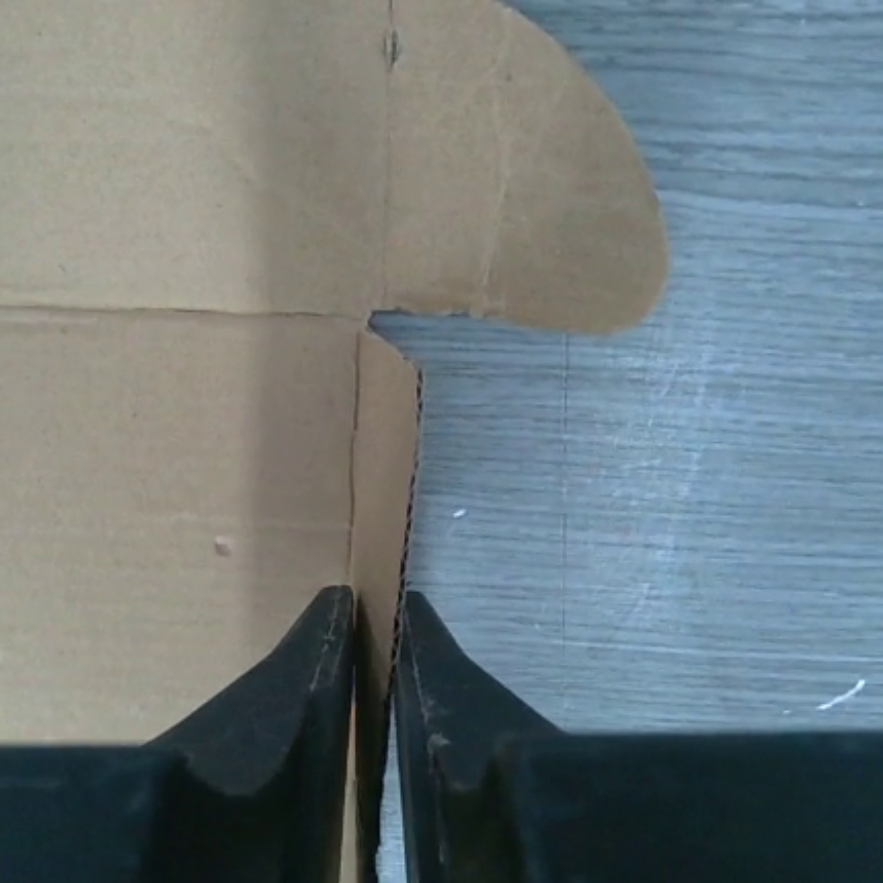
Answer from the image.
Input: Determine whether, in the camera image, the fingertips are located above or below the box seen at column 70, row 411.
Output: In the camera image, the fingertips are below the box seen at column 70, row 411.
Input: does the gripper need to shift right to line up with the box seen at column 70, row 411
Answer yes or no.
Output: no
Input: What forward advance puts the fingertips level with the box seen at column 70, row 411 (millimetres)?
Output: To be level with the box seen at column 70, row 411, the gripper must still advance 38 millimetres.
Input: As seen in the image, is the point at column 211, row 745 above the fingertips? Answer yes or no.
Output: No.
